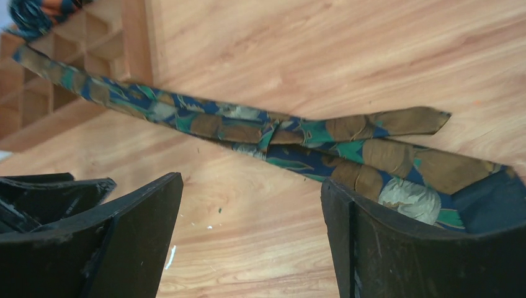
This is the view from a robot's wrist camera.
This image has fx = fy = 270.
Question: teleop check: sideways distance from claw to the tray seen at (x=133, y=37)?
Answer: Estimate: 19.3 cm to the left.

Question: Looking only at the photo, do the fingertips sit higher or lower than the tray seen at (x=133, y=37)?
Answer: The fingertips are lower in the photo.

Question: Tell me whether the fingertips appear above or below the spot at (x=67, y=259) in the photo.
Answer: The fingertips appear above the spot at (x=67, y=259) in the photo.

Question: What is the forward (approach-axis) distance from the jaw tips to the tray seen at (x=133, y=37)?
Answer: 31.3 cm more.

